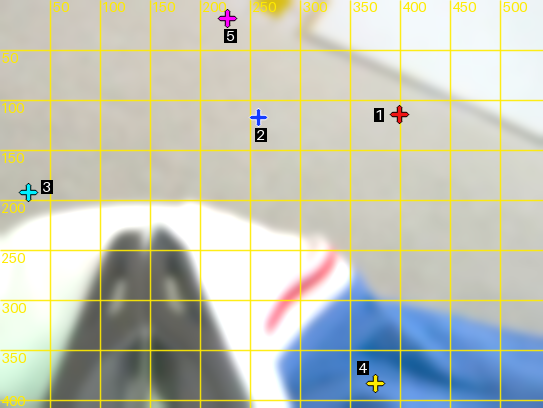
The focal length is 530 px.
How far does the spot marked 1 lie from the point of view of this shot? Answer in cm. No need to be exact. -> 46 centimetres, roughly.
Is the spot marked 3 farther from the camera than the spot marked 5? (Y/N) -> N
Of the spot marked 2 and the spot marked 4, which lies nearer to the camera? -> The spot marked 4, I think.
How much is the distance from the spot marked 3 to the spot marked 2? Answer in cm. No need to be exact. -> I get 17 centimetres.
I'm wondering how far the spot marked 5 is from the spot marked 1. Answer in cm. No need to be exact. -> Around 16 centimetres, point to point.
